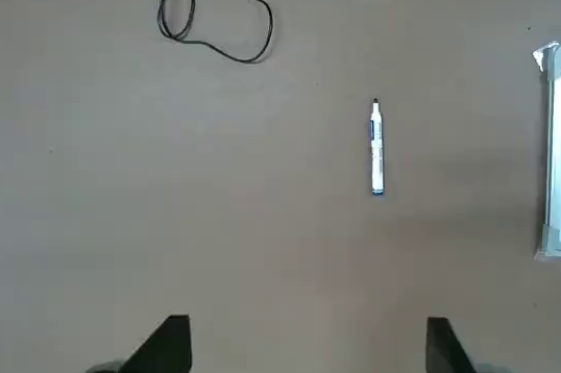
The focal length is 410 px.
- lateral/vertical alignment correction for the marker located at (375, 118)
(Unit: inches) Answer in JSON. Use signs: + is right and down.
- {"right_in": 2, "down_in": -4}
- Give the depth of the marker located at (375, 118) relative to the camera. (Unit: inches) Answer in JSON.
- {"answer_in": 22}
